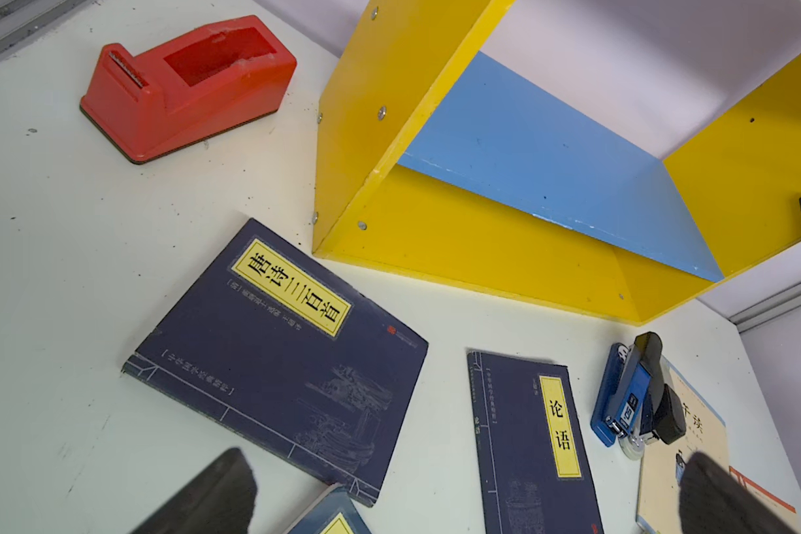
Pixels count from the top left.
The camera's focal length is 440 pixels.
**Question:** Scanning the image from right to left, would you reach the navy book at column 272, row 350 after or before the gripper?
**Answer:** after

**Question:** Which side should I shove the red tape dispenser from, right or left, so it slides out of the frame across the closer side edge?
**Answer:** right

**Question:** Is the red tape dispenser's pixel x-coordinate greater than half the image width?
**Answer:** no

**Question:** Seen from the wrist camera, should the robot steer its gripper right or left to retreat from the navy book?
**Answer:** right

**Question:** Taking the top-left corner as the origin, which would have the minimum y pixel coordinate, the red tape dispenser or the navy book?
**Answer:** the red tape dispenser

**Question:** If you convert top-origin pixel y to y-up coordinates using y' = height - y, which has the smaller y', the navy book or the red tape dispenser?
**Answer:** the navy book

